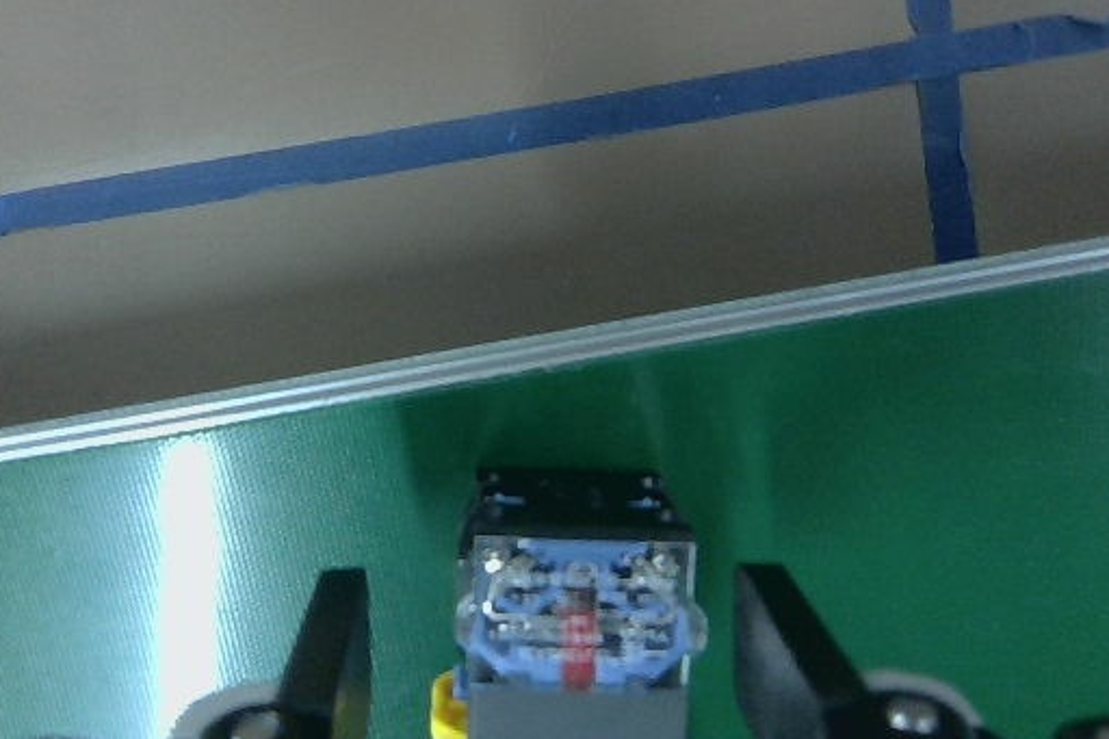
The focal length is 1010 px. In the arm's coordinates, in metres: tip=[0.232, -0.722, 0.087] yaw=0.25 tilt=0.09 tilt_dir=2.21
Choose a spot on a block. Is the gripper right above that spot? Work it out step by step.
Block: pixel (579, 623)
Spot straight below the gripper: (548, 614)
Gap right in the image ~ 0.005 m
Gap up in the image ~ -0.002 m
Image right, in the arm's axes = (cos(yaw), sin(yaw)) = (cos(0.25), sin(0.25)) = (0.969, 0.247)
Image up, in the arm's axes = (-sin(yaw), cos(yaw)) = (-0.247, 0.969)
Move = gap right * image right + gap up * image up = 0.005 * (0.969, 0.247) + (-0.002) * (-0.247, 0.969) = (0.005, -0.001) m
New position = tip + move = (0.232, -0.722) + (0.005, -0.001) = (0.237, -0.723) m
Length of the move = sqrt(0.005**2 + (-0.001)**2) = 0.005 m
Lined up (within 0.02 m)? 0.005 < 0.02, so yes
